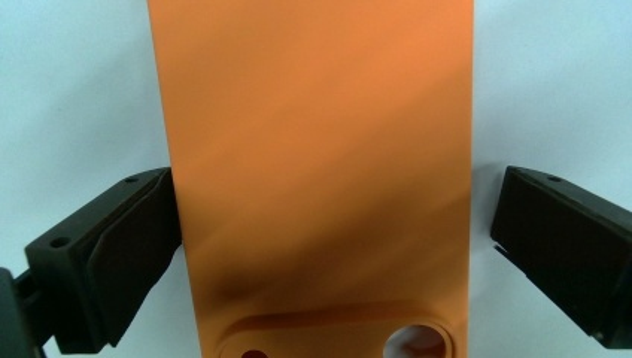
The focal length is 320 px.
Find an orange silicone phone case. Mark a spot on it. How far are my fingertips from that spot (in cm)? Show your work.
Where the fingertips would meet: at (345, 184), depth ≈ 11.2 cm
Orange silicone phone case: at (316, 88), depth ≈ 7.4 cm
Ahead = object depth - fingertip depth = 7.4 - 11.2 = -3.8 cm
Right of the fingertips ≈ -1.0 cm
Down from the fingertips ≈ -2.2 cm
Straight-line distance = √(ahead² + right² + down²) = √((-3.8)² + (-1.0)² + (-2.2)²) = 4.5 cm
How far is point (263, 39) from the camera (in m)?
0.07
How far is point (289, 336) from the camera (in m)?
0.09
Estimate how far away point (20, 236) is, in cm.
9.3
